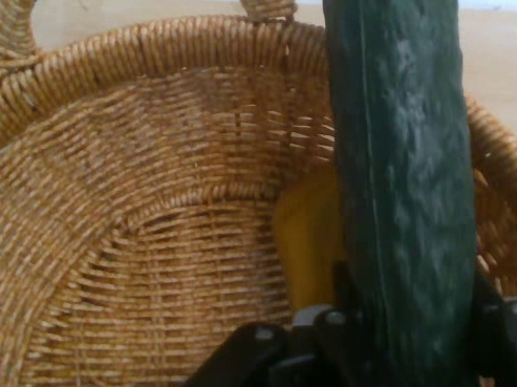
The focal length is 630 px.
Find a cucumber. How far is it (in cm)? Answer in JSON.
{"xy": [400, 149], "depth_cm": 14.1}
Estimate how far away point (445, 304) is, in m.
0.14
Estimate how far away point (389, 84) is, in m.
0.14
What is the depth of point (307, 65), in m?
0.22
